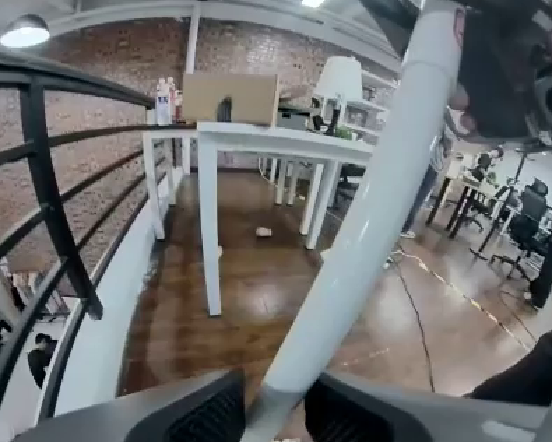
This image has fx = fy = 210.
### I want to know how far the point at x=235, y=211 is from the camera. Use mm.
2001 millimetres.

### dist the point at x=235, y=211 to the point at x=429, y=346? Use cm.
Somewhere around 181.4 centimetres.

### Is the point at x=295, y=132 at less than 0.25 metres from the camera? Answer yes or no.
no

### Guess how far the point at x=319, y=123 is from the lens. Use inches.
93.7 inches.

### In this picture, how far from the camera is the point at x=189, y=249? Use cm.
The point at x=189, y=249 sits about 132.6 centimetres away.

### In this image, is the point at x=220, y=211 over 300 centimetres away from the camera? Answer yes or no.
no

